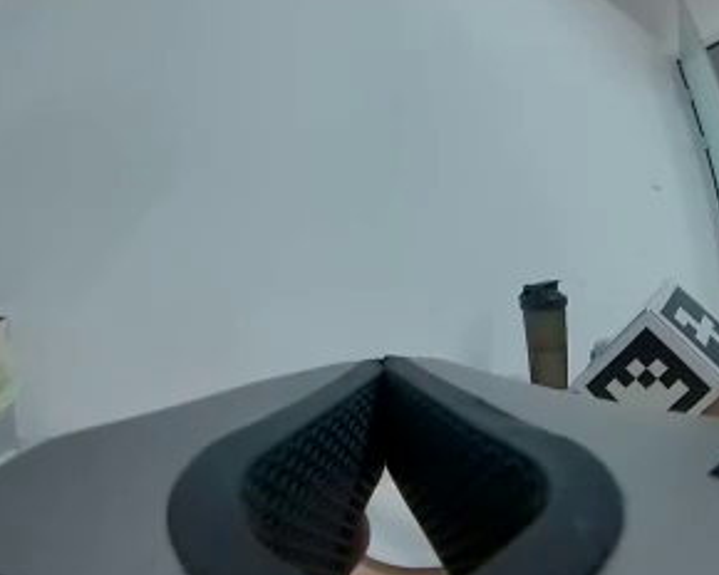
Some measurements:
If you stretched a string from the surface at (x=293, y=13) straight to the surface at (x=541, y=115), how long would it be? Tell me briefly.
About 78.0 cm, straight-line.
Check whether the distance from the camera to the surface at (x=229, y=241) is below 50 cm. Return a boolean.
false
Am I right that the surface at (x=293, y=13) is closer to the camera than the surface at (x=127, y=125), or not? Return a boolean.
false
I'd like the distance from the camera to the surface at (x=154, y=90). Tell me briefly.
Looks like 54.4 cm.
I want to know how far the surface at (x=645, y=30) is from the camera. Tell me briefly.
It's about 147.0 cm away.
Camera-to-surface at (x=603, y=184) range? Tell me briefly.
108.2 cm or so.
depth of the surface at (x=541, y=115)
Tell me briefly.
Around 95.8 cm.
